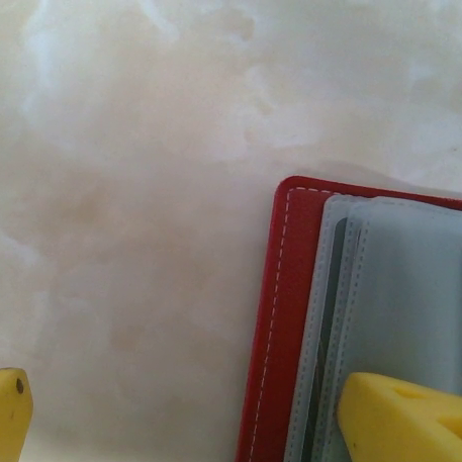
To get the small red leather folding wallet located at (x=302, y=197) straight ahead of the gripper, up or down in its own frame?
up
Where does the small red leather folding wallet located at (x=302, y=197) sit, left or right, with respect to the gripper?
right
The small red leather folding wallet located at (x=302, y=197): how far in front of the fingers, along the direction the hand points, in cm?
2.8
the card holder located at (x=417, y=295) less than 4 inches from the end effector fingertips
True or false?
true
